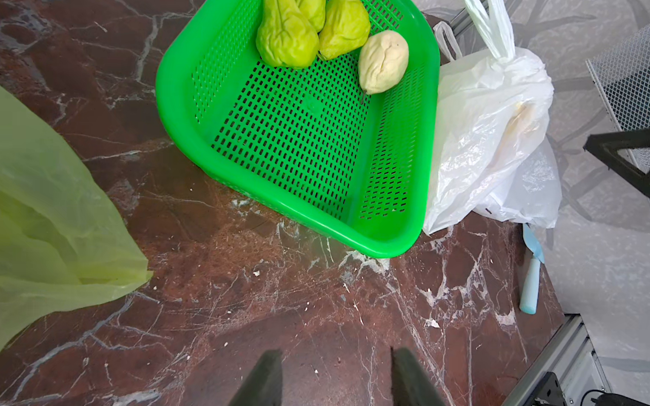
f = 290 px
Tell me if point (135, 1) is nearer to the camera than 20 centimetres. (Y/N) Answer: N
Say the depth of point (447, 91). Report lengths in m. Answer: 0.382 metres
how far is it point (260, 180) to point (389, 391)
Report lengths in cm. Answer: 28.1 centimetres
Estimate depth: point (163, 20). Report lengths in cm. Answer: 32.3 centimetres
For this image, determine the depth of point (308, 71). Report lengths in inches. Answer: 15.9 inches
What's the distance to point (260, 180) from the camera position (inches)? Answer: 8.7 inches
